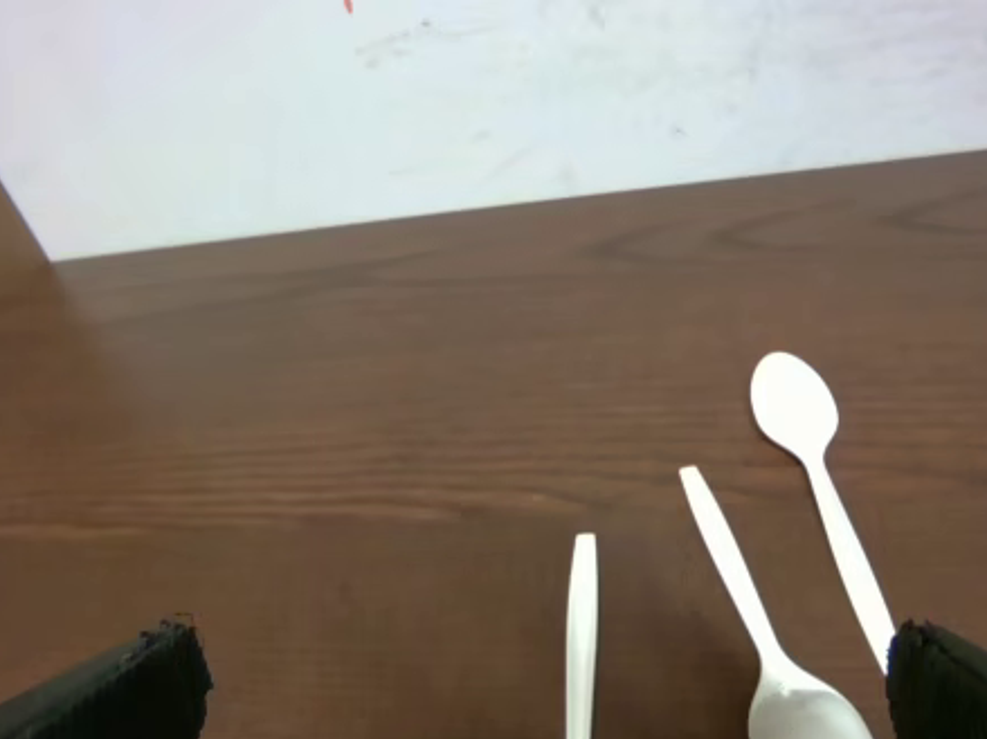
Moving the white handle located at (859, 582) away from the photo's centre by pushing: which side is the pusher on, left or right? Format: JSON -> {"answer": "left"}
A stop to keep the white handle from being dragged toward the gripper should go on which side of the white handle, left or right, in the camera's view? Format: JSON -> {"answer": "left"}
